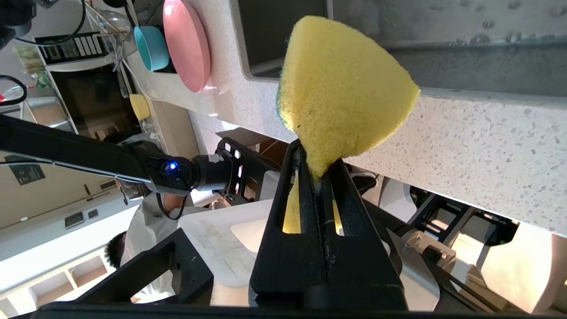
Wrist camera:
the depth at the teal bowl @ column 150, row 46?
73.8 cm
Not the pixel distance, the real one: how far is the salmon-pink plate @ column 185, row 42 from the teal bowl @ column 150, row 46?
15.6 cm
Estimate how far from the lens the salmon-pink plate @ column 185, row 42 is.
64.8 cm
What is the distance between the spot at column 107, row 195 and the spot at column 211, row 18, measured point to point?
395.3 cm
